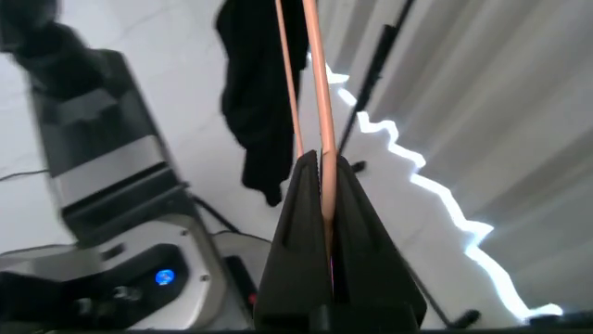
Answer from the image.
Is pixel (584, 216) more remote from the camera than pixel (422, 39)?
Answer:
No
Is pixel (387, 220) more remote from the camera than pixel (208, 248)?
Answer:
Yes
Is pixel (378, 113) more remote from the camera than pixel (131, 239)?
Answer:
Yes
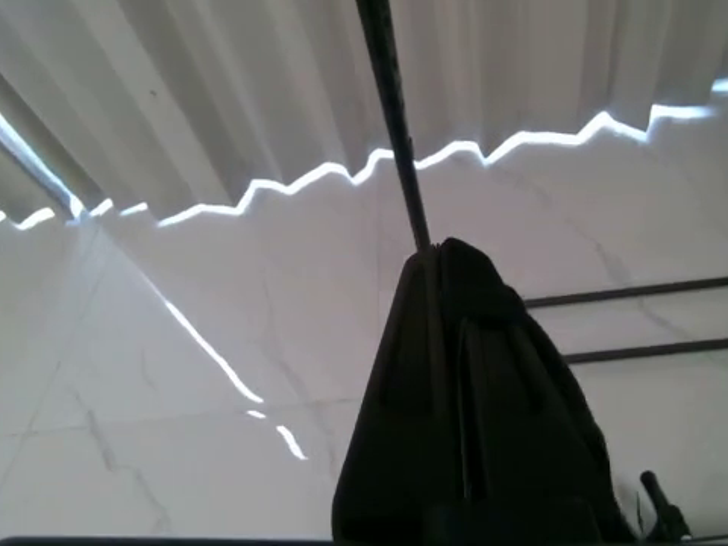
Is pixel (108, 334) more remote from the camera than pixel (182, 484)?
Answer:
Yes
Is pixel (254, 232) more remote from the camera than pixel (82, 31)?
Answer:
Yes
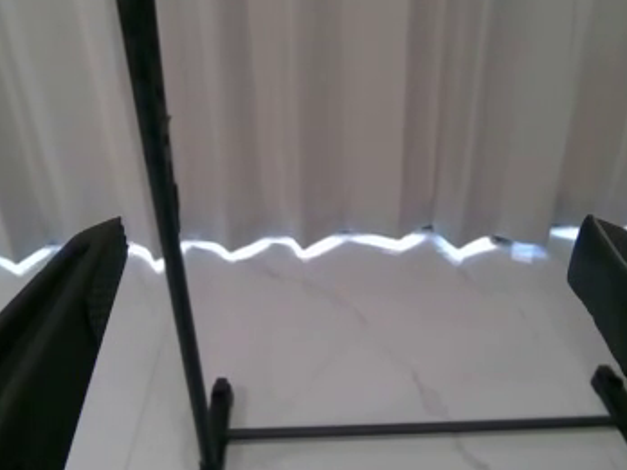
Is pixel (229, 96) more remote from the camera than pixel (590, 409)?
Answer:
Yes
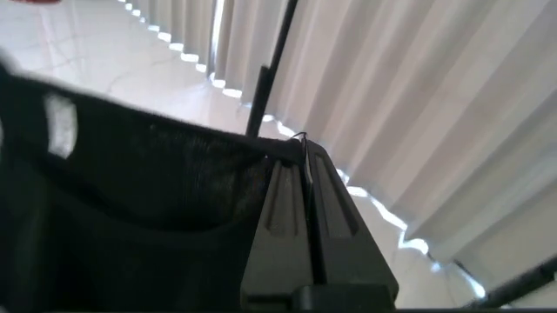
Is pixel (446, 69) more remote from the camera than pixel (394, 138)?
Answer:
No
